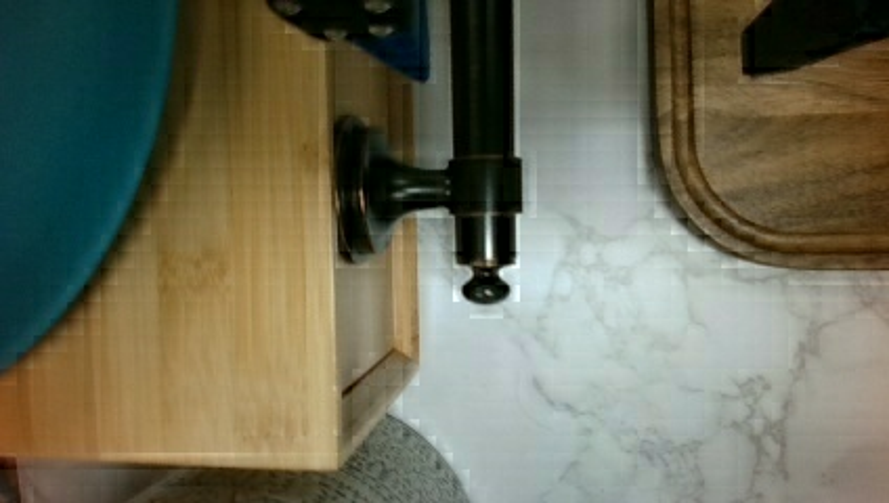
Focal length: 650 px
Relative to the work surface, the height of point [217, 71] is thirteen centimetres.
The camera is thirty centimetres above the work surface.
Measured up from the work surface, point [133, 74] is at fifteen centimetres.
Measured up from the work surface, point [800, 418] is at zero centimetres.
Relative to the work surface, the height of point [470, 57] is nine centimetres.
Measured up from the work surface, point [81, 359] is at thirteen centimetres.
